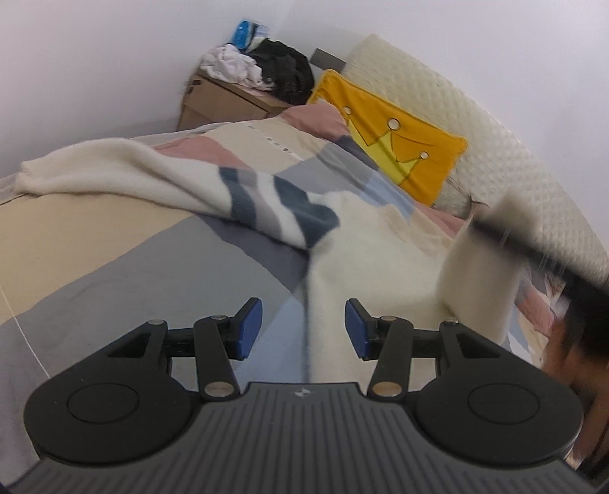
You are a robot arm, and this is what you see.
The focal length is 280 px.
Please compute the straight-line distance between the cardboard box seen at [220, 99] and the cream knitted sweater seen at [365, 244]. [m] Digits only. 0.878
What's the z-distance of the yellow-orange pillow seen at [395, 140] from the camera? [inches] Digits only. 40.1
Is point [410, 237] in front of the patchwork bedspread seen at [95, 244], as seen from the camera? No
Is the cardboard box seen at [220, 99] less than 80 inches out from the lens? Yes
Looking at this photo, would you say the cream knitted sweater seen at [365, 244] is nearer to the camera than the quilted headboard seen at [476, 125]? Yes
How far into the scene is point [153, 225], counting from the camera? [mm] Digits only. 323
